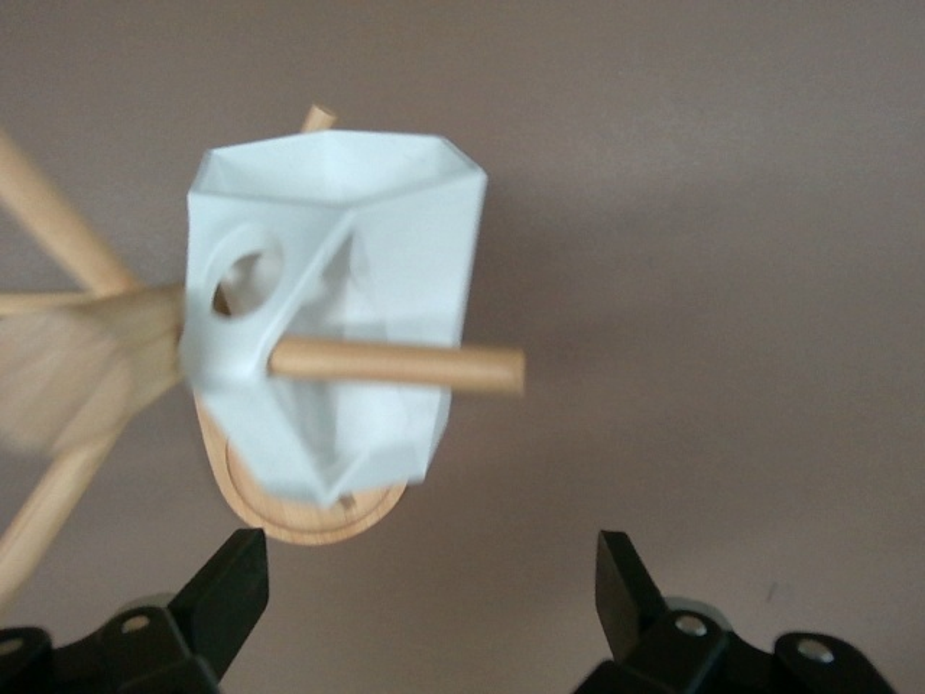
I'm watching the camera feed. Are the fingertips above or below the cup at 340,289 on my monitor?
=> below
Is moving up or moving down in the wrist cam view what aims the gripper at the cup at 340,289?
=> up
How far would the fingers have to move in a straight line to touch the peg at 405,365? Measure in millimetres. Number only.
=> 75
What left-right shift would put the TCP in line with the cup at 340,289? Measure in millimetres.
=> 19 to the left
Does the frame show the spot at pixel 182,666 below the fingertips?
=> yes
